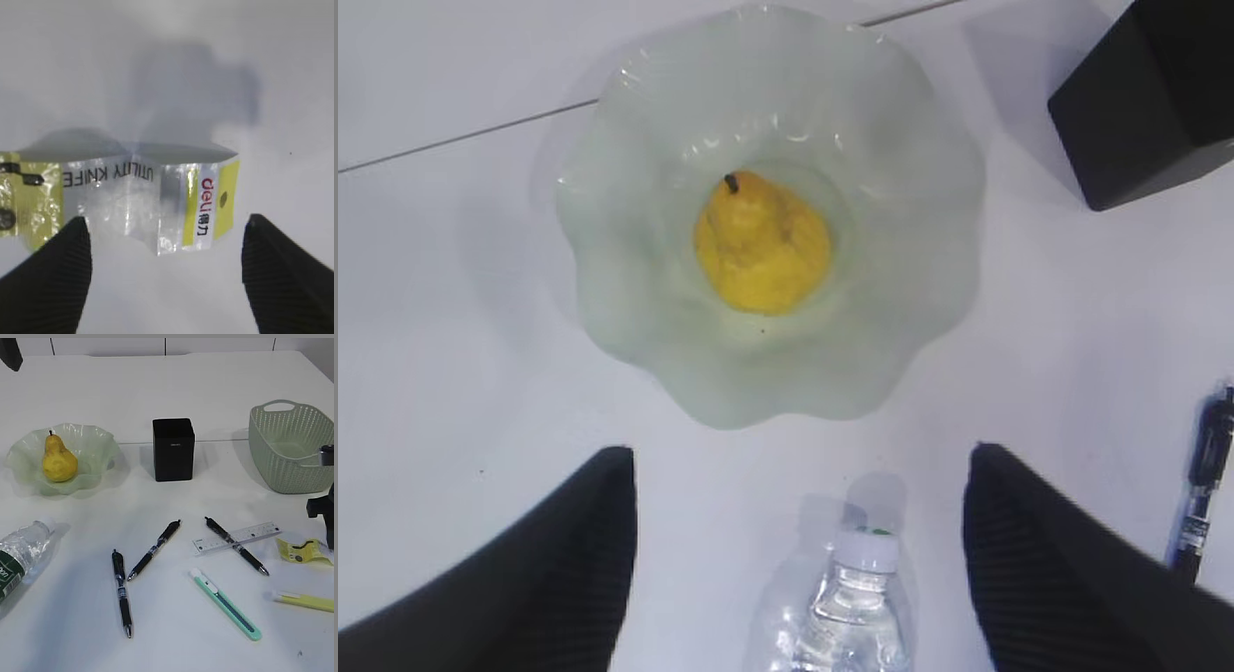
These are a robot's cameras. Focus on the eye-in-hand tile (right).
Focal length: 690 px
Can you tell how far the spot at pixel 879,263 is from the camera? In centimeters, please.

39.1

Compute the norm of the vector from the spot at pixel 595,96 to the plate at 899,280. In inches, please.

8.3

